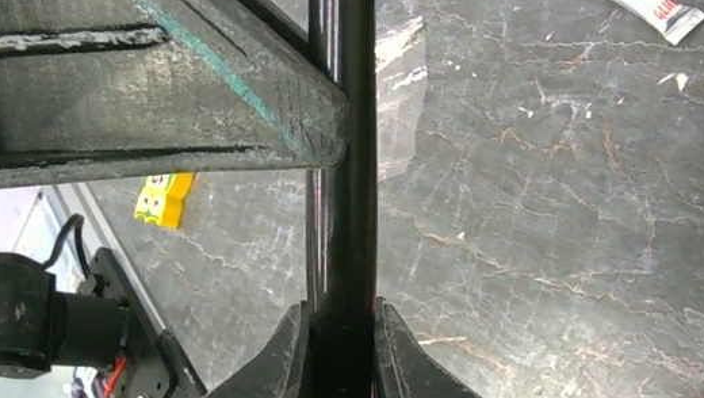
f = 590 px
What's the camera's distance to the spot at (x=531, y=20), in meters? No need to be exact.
0.33
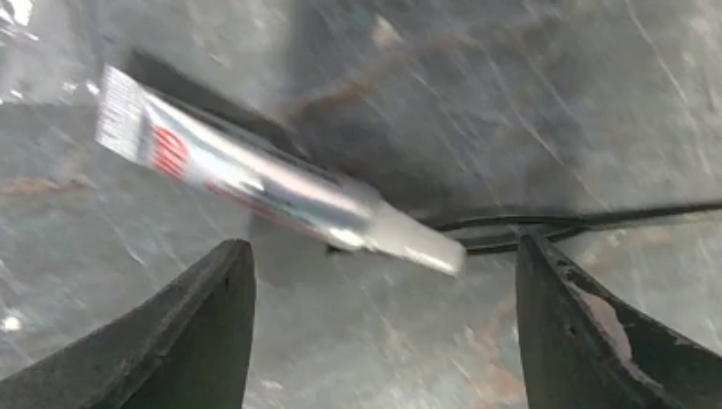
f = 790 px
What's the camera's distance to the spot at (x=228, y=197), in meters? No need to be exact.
0.15
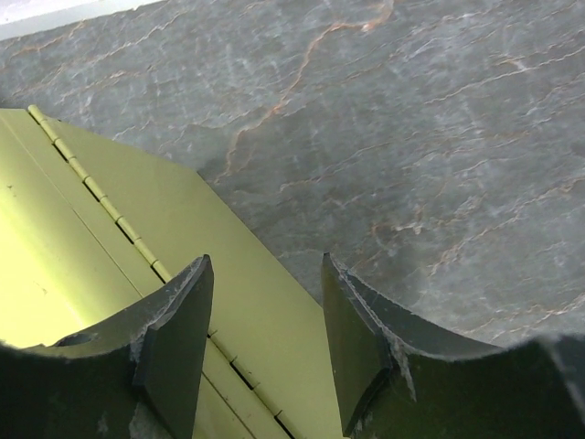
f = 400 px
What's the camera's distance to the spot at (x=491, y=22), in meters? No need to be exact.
0.30
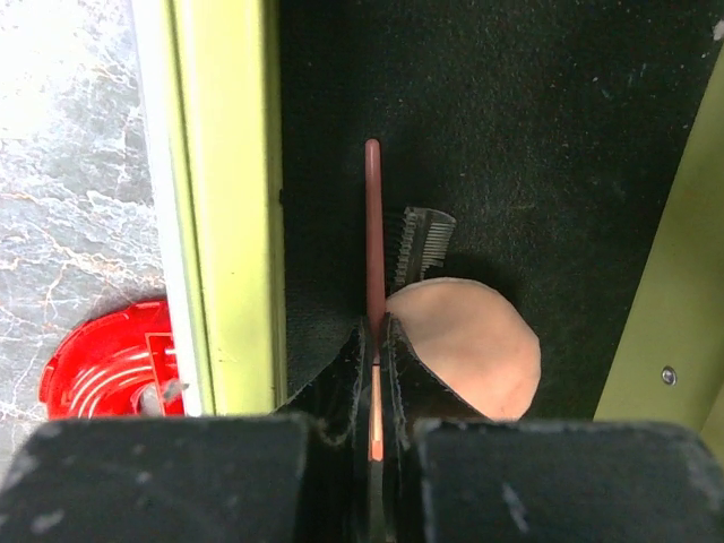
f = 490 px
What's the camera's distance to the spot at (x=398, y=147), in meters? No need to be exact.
0.14
